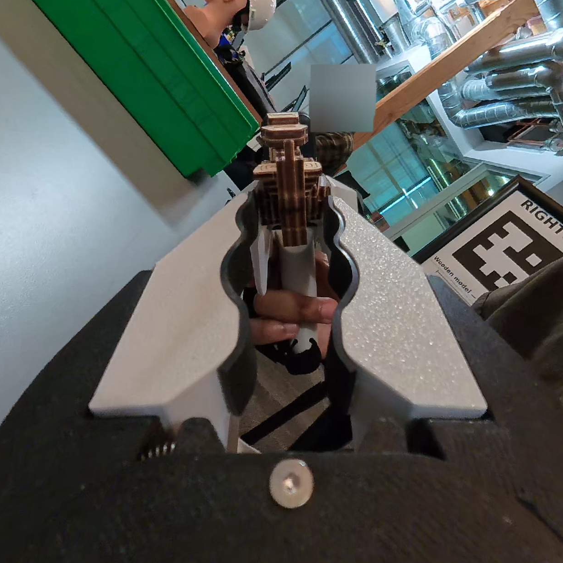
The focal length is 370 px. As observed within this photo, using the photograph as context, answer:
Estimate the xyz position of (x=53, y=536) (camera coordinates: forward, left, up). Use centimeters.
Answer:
(5.1, 2.8, -3.0)

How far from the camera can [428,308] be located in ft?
0.273

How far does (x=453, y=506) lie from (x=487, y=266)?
0.776 meters

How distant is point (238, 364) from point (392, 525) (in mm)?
36

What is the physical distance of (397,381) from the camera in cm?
7.0

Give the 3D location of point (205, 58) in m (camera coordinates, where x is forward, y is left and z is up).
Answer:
(0.539, 0.117, 0.354)

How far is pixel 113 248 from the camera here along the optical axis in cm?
23.5

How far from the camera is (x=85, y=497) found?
55 millimetres

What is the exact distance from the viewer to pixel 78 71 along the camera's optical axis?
1.153 feet

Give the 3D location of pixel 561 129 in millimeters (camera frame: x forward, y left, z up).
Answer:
(2845, -2379, 1300)

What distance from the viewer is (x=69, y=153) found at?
25.3 cm

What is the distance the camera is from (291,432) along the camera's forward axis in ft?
6.132

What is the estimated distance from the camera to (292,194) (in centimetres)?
13.2

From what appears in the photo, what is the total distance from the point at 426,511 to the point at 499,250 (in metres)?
0.792

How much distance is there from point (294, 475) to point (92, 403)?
38 millimetres

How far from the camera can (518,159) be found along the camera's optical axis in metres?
3.327
